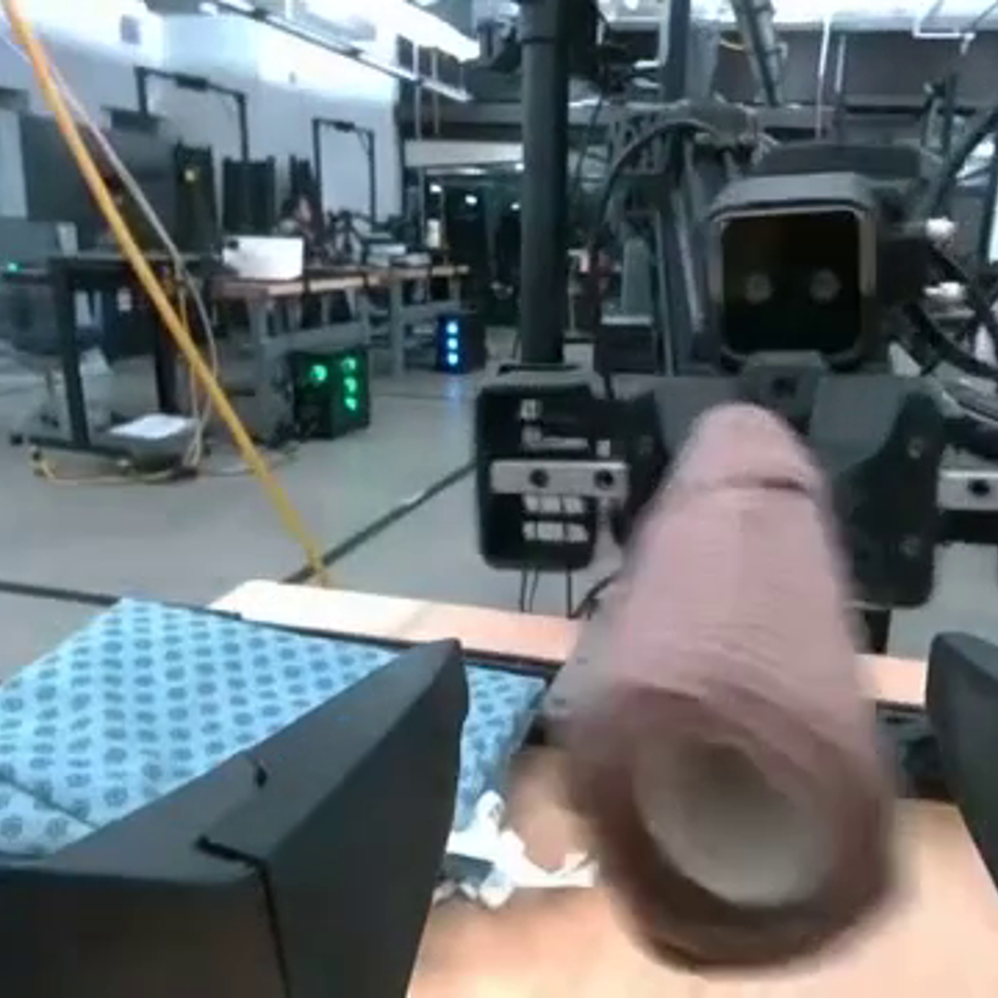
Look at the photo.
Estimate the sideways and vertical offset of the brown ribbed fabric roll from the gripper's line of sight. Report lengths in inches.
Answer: Jog 0.1 inches to the right and 0.2 inches down.
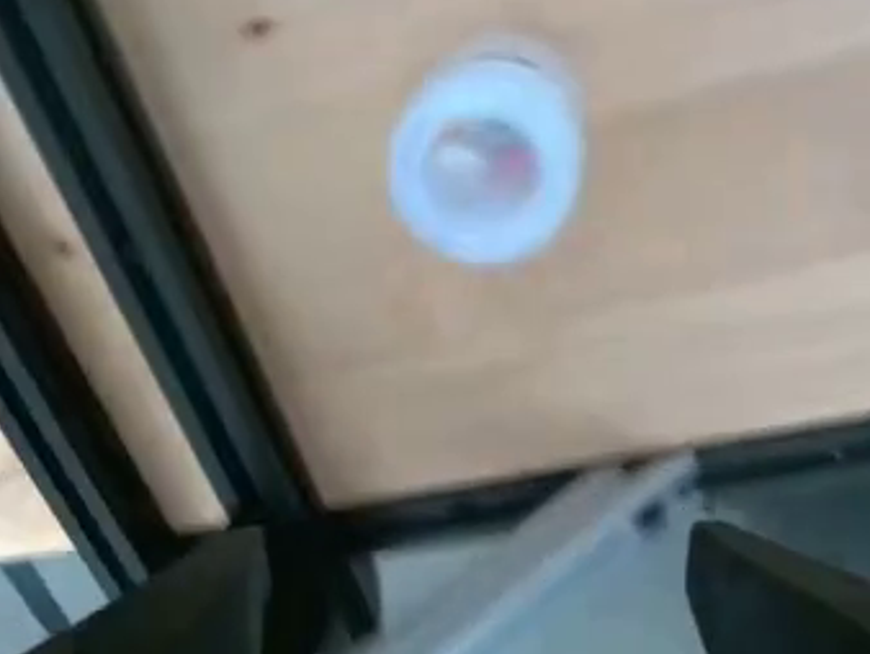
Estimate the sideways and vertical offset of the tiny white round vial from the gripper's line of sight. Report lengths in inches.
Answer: Jog 0.2 inches to the right and 2.0 inches up.
